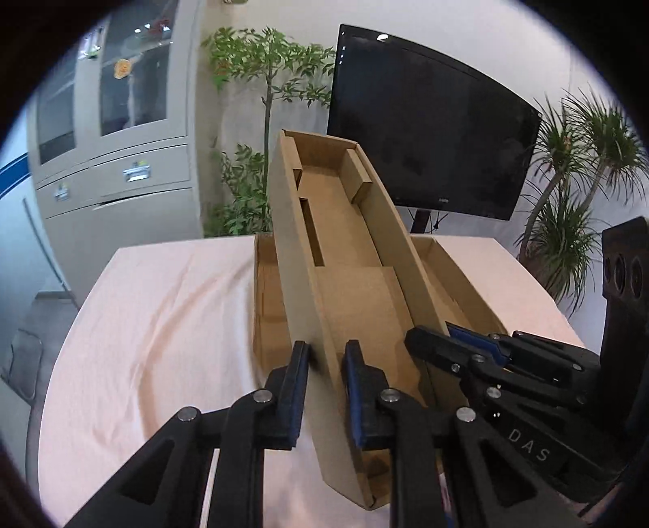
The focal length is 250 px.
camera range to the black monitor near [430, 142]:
811 millimeters
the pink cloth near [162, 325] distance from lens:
402 millimeters
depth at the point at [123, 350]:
336 millimeters
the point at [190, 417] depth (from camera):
62 millimeters
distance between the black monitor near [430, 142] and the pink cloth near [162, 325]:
1032 millimeters
